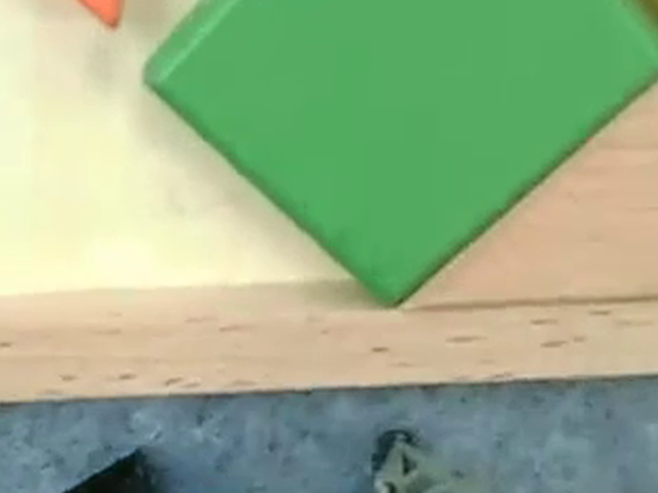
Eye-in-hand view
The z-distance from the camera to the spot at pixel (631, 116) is 9.6 centimetres.
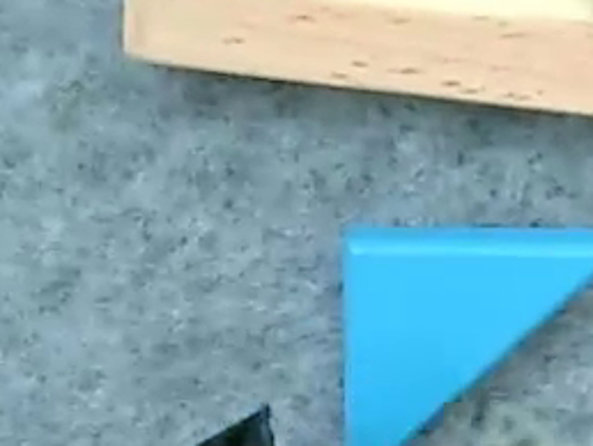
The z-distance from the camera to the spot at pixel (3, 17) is 13.0 centimetres.
